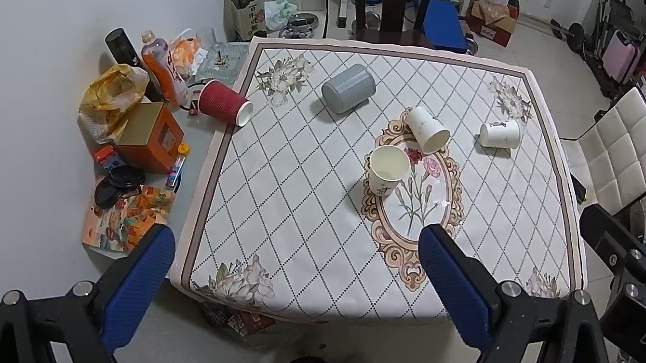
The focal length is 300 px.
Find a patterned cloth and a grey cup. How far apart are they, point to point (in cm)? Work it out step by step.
Patterned cloth: at (292, 196), depth ≈ 57.2 cm
Grey cup: at (347, 88), depth ≈ 62.6 cm
Difference across the image ≈ 25.1 cm
Depth difference = 62.6 - 57.2 = 5.4 cm
Total distance = sqrt(difference across the image^2 + depth difference^2) = sqrt(25.1^2 + 5.4^2) = 25.7 cm
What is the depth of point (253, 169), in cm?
61.3
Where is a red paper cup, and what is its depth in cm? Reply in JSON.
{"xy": [223, 101], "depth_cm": 64.1}
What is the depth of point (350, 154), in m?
0.613
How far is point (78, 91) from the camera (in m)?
0.515
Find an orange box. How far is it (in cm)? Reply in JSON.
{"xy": [151, 137], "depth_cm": 54.7}
